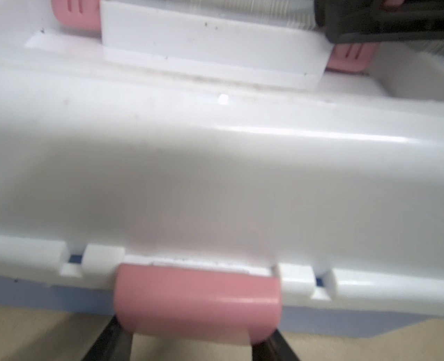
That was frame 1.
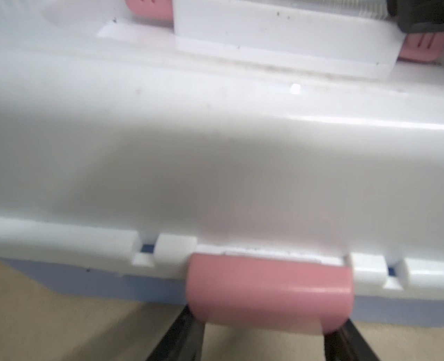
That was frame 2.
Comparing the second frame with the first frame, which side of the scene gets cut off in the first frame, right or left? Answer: Left
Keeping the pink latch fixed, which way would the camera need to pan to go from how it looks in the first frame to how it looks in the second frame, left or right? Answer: Left
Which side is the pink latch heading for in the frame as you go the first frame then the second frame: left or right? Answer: Right
